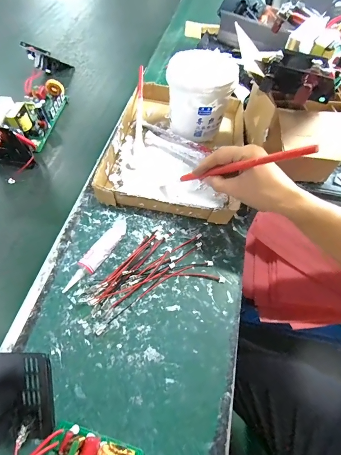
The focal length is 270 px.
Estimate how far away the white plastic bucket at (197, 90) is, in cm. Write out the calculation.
Opposite edges: (201, 49), (201, 142)
True span ≈ 17.5 cm
Span in pixels = 142 - 49 = 93 px
Distance from the camera = focal length * true span / span in pixels = 270 * 17.5 / 93 = 50.8 cm
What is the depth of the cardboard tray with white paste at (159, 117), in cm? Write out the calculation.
Opposite edges: (93, 177), (239, 202)
True span ≈ 28.2 cm
Span in pixels = sqrt((239 - 93)^2 + (202 - 177)^2) = 148 px
Distance from the camera = focal length * true span / span in pixels = 270 * 28.2 / 148 = 51.4 cm
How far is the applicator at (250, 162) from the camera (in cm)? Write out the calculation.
Opposite edges: (180, 181), (318, 147)
True span ≈ 17.7 cm
Span in pixels = sqrt((318 - 180)^2 + (181 - 147)^2) = 142 px
Distance from the camera = focal length * true span / span in pixels = 270 * 17.7 / 142 = 33.7 cm
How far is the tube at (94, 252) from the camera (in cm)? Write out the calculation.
Opposite edges: (125, 221), (62, 292)
True span ≈ 13.7 cm
Span in pixels = sqrt((125 - 62)^2 + (292 - 221)^2) = 95 px
Distance from the camera = focal length * true span / span in pixels = 270 * 13.7 / 95 = 38.9 cm
